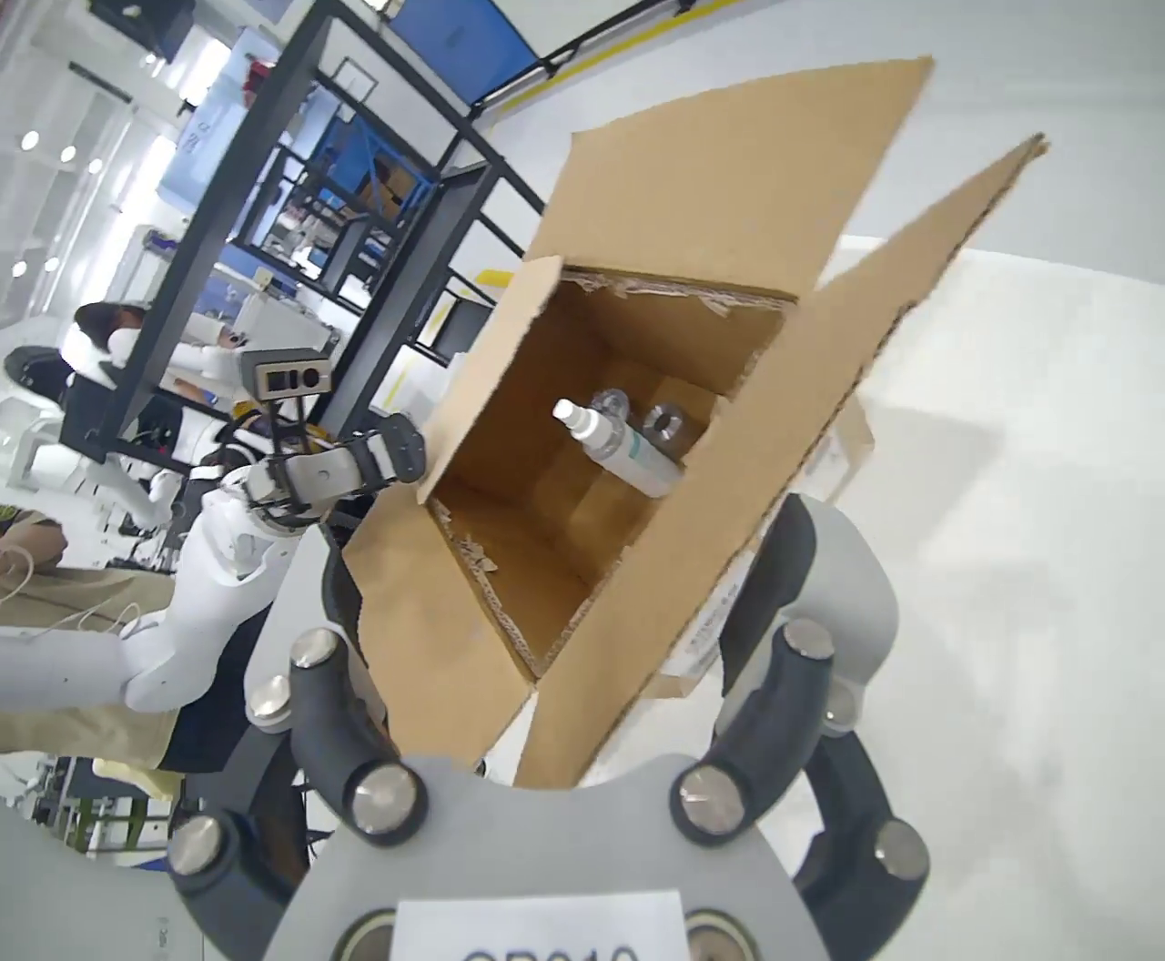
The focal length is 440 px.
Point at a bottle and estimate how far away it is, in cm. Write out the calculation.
Position in the image: (608, 441)
Endpoints: (600, 464), (628, 426)
Span in pixels = sqrt((628 - 600)^2 + (464 - 426)^2) = 47 px
Physical span ≈ 3.8 cm
Depth = focal length * physical span / span in pixels = 440 * 3.8 / 47 = 35.6 cm
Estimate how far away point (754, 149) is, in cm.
23.5
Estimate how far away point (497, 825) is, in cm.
5.9
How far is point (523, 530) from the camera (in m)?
0.48
